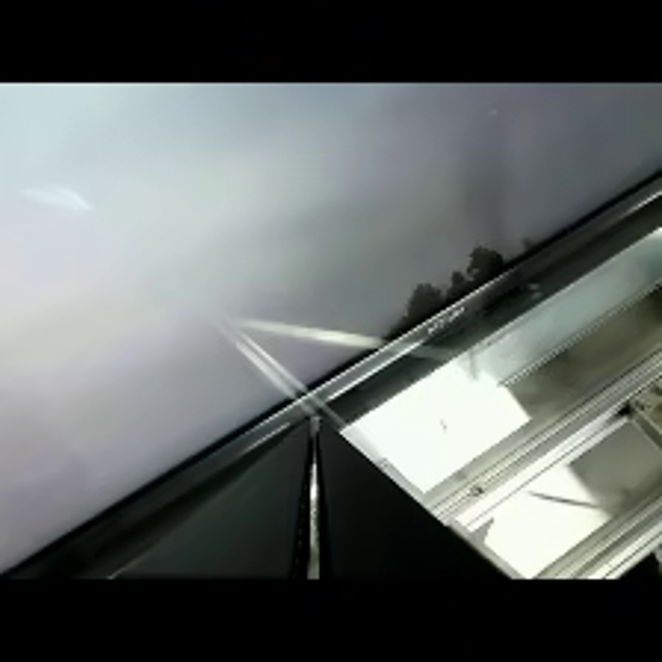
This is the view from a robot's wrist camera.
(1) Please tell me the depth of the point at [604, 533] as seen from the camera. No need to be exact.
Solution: The depth of the point at [604, 533] is 54 centimeters.
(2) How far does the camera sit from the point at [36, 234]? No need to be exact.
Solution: The z-distance from the camera to the point at [36, 234] is 33 centimeters.
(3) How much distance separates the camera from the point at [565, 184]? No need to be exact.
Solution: The point at [565, 184] is at a depth of 45 centimeters.
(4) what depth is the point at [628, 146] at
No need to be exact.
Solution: Measured from the camera, the point at [628, 146] is 46 centimeters away.
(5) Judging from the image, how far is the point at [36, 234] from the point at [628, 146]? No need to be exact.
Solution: Taking depth into account, the point at [36, 234] and the point at [628, 146] are 37 centimeters apart.
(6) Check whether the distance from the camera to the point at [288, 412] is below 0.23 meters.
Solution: no
